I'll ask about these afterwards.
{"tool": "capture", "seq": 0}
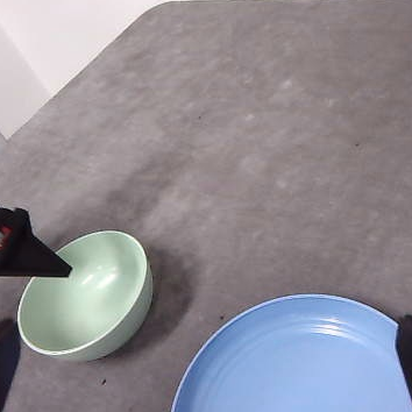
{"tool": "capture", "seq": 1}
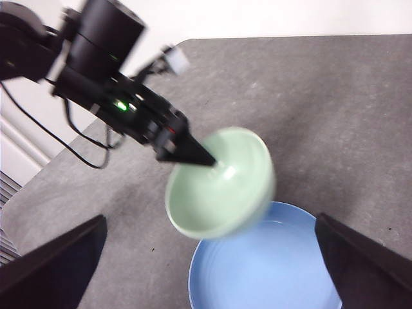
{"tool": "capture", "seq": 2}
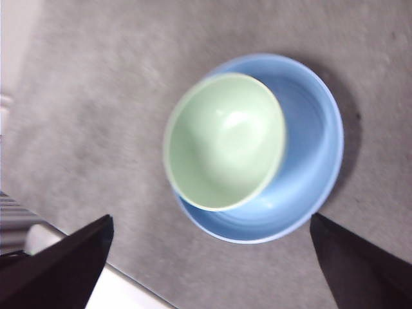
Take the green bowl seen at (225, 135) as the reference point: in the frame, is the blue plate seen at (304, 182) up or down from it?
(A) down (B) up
(A) down
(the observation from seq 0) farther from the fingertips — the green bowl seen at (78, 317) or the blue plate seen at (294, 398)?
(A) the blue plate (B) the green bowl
(B) the green bowl
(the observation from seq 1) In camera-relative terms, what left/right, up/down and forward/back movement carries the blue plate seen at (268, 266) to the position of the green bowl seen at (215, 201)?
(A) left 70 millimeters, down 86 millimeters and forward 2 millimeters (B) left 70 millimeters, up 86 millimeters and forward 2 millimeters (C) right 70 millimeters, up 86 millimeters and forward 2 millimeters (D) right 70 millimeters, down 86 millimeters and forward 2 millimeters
(B) left 70 millimeters, up 86 millimeters and forward 2 millimeters
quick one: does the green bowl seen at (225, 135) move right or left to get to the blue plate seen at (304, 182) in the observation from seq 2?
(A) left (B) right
(B) right
